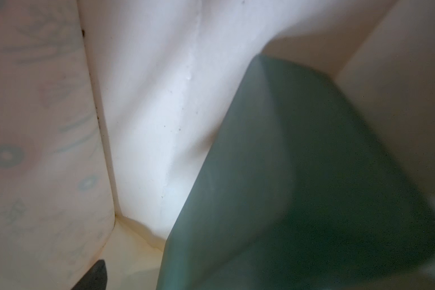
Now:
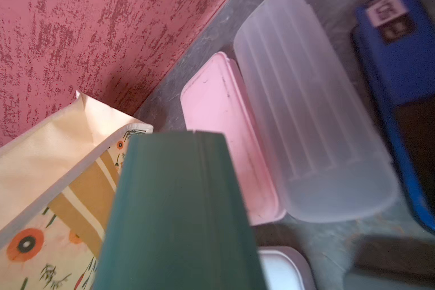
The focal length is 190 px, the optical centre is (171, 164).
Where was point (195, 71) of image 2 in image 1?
out of view
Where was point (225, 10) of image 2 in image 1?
out of view
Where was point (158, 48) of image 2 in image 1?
out of view
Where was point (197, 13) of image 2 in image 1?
out of view
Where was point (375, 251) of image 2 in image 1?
out of view
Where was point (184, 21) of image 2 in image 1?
out of view
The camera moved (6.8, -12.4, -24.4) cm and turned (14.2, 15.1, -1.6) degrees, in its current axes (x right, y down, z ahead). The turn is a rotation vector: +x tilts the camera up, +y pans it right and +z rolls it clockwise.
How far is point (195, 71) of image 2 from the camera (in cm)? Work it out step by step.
Same point in image 1: out of view, so can't triangulate
Depth by eye ≈ 32.1 cm
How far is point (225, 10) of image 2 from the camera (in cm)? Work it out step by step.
Same point in image 1: out of view, so can't triangulate
Depth by eye ≈ 28.0 cm
